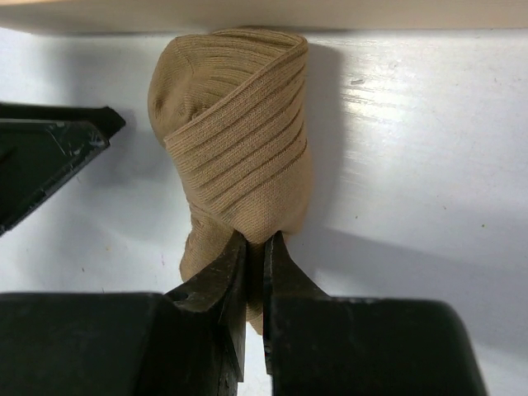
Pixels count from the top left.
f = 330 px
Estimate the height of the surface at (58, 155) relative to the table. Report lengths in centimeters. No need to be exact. around 6 cm
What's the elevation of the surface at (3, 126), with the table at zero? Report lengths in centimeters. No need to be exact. around 7 cm
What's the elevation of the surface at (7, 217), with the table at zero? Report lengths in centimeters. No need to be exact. around 7 cm
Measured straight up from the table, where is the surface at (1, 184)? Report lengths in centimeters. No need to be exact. around 7 cm
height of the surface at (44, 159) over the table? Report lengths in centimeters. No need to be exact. around 6 cm
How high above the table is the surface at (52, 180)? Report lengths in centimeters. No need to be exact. around 6 cm
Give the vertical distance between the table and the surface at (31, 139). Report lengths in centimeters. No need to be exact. around 6 cm
